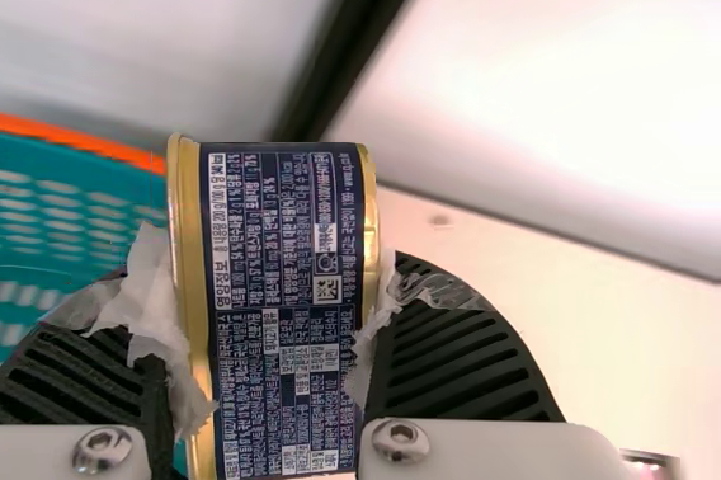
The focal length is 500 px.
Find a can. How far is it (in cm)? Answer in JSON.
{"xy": [273, 225], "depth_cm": 10.9}
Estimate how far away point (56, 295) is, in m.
0.418
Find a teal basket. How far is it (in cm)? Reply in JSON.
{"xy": [19, 219], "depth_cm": 37.1}
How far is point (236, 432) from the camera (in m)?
0.117
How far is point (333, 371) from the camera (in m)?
0.117
